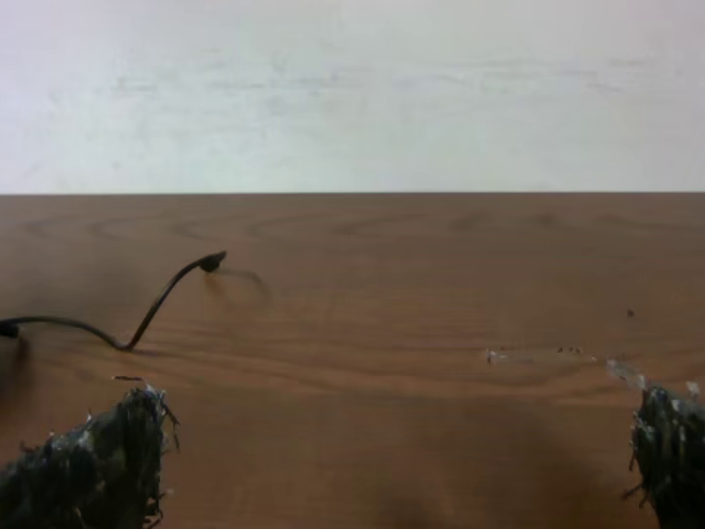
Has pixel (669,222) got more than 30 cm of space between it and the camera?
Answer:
yep
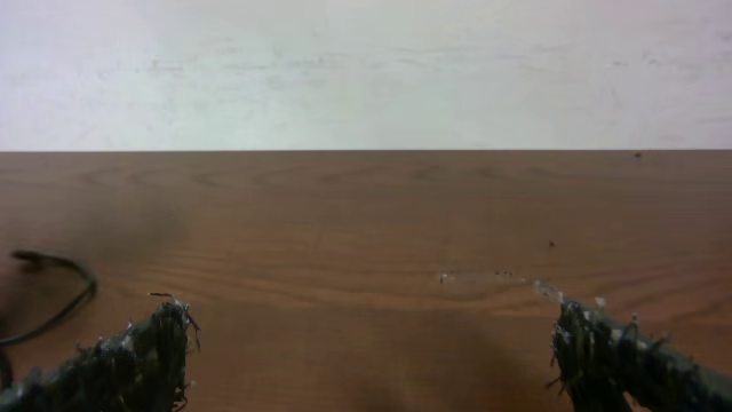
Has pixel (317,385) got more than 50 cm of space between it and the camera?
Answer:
nope
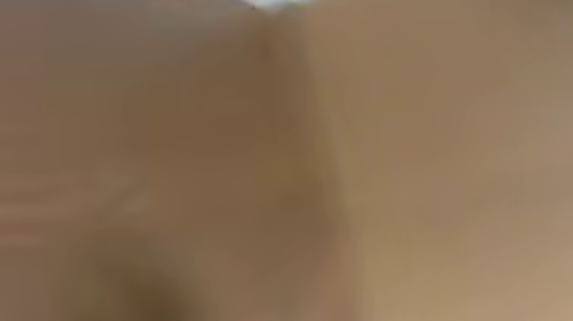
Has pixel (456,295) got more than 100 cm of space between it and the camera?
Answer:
nope
